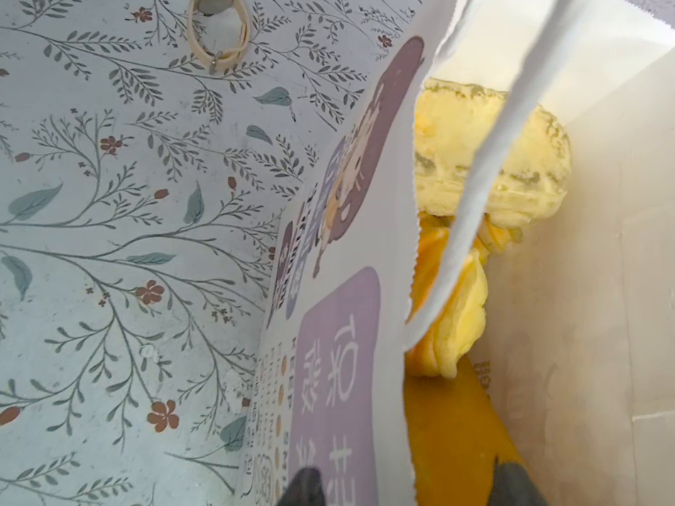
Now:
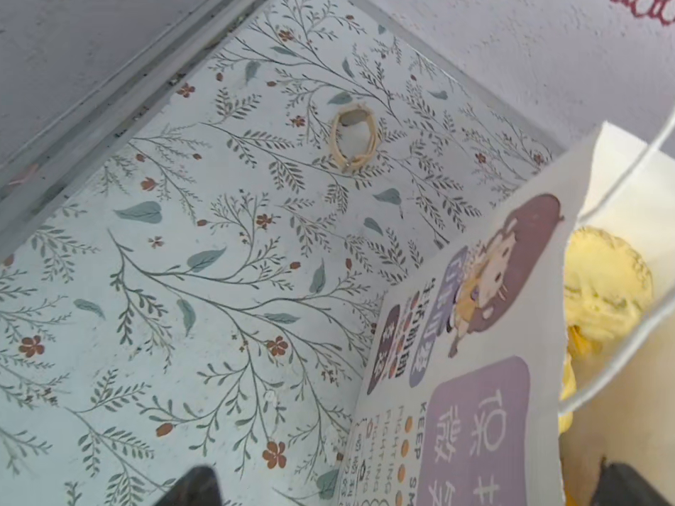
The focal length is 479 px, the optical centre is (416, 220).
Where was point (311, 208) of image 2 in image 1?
[175, 122]
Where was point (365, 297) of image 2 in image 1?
[258, 219]
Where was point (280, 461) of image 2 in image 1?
[170, 421]
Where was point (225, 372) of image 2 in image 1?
[83, 334]
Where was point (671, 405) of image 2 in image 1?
[597, 290]
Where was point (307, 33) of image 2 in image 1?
out of view
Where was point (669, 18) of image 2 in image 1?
out of view
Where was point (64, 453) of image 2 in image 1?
out of view
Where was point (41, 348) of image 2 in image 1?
out of view
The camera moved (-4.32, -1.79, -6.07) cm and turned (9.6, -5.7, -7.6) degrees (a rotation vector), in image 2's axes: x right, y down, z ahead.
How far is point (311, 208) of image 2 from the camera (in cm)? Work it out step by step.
Same point in image 1: (175, 122)
Lens distortion: small, but non-square pixels can throw off triangulation
Estimated depth ≈ 45.6 cm
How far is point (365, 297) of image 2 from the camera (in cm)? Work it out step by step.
Same point in image 1: (258, 219)
Lens distortion: small
Corrected for the turn = (258, 219) rotated by (-9.6, 5.7, 7.6) degrees = (304, 281)
Shift in x = 304 - 365 = -61 px
Pixels from centre = 304 - 416 = -112 px
Depth = (focal length * move right - pixels from centre * move ahead) / shift = (479 * (-4.32) - (-112) * (-6.07)) / (-61) = (-2069.28 - 679.84) / (-61) = -2749.12 / (-61) = 45.1 cm
